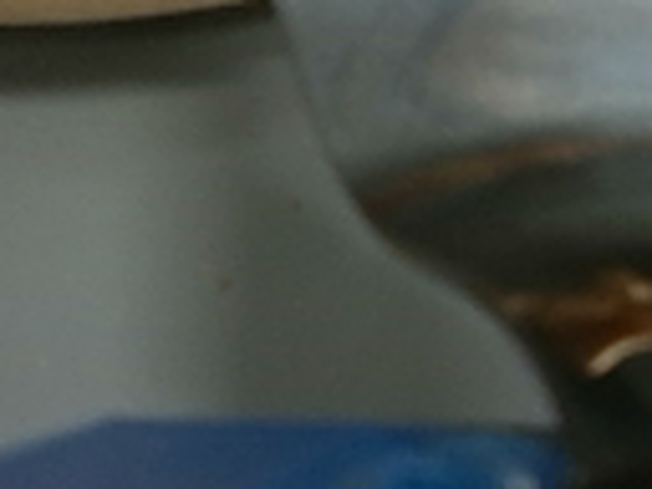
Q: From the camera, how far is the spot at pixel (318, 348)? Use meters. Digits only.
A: 0.128
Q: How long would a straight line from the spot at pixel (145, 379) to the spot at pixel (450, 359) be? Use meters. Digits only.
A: 0.025
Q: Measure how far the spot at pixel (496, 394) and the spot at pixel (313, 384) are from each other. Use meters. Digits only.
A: 0.015
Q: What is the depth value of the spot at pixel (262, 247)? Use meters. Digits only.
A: 0.133
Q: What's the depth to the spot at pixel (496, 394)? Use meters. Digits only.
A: 0.124
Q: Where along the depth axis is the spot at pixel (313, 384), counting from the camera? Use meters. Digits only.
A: 0.127
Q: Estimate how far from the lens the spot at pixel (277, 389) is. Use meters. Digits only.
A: 0.127
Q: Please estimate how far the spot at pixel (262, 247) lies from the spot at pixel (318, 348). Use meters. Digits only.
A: 0.011
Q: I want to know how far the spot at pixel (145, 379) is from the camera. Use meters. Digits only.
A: 0.129
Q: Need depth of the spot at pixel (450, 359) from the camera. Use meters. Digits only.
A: 0.126
